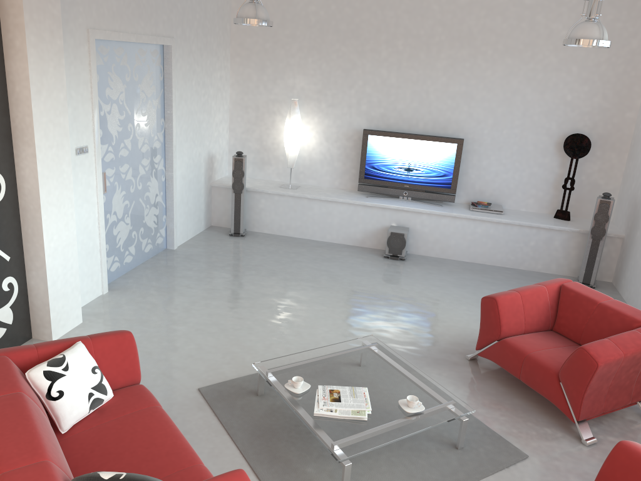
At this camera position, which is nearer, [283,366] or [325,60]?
[283,366]

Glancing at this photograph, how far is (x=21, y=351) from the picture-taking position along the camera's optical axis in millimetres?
3217

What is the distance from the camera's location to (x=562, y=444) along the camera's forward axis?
12.8 ft

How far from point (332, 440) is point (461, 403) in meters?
1.00

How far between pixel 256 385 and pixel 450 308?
2557 mm

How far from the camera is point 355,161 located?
8037 mm

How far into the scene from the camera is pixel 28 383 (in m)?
3.06

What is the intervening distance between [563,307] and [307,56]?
4.92m

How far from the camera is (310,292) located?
6.10 meters

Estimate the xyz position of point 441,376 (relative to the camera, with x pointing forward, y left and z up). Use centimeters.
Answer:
(463, -101, -114)

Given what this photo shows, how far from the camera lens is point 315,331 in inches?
206

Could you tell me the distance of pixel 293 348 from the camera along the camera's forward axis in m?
4.91

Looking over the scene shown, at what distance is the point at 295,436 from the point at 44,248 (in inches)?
98.6

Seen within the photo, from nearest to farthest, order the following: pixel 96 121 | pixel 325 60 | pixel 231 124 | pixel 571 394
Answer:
pixel 571 394, pixel 96 121, pixel 325 60, pixel 231 124

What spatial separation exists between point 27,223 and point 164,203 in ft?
8.32

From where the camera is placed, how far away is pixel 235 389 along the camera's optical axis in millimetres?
4220

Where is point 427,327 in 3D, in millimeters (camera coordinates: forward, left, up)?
(5481, -1054, -862)

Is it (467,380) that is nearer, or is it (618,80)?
(467,380)

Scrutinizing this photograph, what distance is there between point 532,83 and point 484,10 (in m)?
1.12

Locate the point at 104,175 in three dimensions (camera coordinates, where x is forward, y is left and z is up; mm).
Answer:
(5615, 2181, 655)

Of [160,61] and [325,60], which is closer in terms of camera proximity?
[160,61]

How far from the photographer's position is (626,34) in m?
6.80

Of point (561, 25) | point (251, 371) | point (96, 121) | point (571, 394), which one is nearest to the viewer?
point (571, 394)
